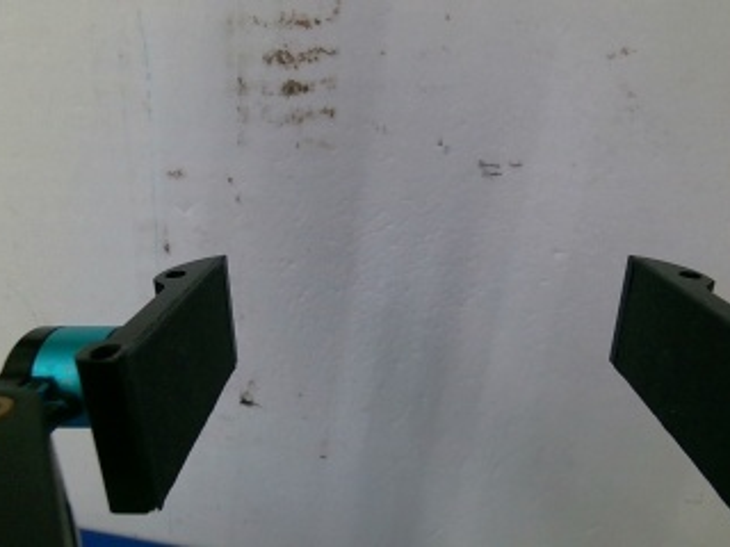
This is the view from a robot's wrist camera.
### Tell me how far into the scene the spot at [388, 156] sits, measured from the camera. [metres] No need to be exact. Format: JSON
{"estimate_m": 0.19}

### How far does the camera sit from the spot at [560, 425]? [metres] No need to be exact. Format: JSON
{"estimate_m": 0.21}

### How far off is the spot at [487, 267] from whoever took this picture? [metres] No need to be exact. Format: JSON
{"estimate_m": 0.20}

